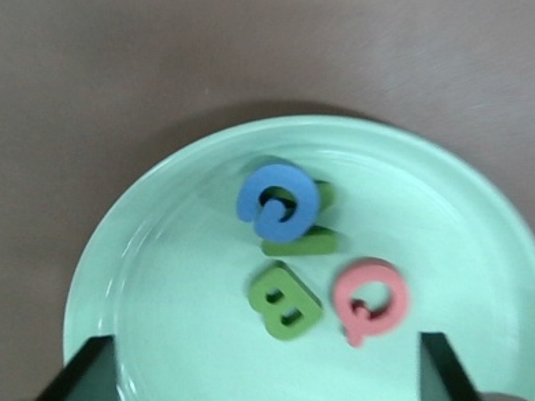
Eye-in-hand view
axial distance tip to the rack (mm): No rack visible
range to the red letter from gripper tips (mm): 76
